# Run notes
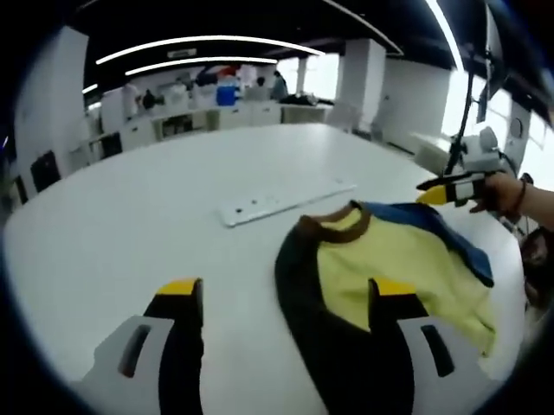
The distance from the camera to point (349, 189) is 37.0 cm.
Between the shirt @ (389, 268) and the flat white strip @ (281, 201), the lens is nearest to the shirt.
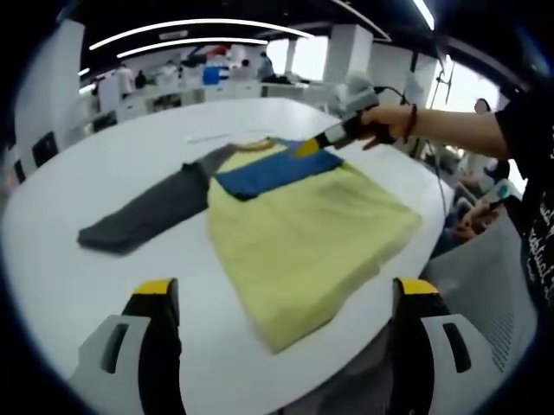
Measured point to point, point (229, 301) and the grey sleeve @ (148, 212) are 19.8 cm apart.
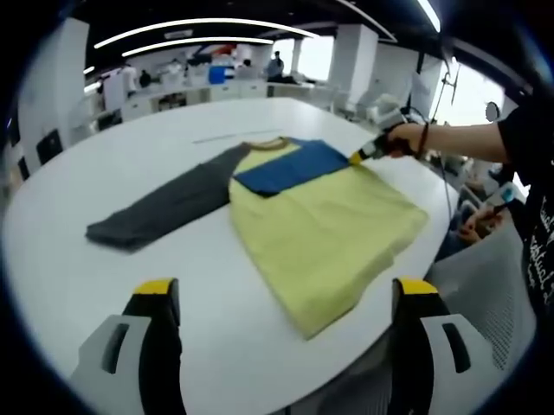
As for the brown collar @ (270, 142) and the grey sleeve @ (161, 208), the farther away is the brown collar.
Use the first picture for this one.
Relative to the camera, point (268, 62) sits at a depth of 490.9 cm.
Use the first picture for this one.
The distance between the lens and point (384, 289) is 8.5 cm.
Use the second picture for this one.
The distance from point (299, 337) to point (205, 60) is 643.6 cm.
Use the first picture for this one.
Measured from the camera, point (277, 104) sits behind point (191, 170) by 171.9 cm.
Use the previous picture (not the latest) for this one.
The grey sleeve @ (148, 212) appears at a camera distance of 23.7 cm.
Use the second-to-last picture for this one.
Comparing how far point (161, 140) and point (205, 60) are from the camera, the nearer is point (161, 140).
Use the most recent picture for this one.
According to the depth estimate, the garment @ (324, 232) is 25.9 cm from the camera.
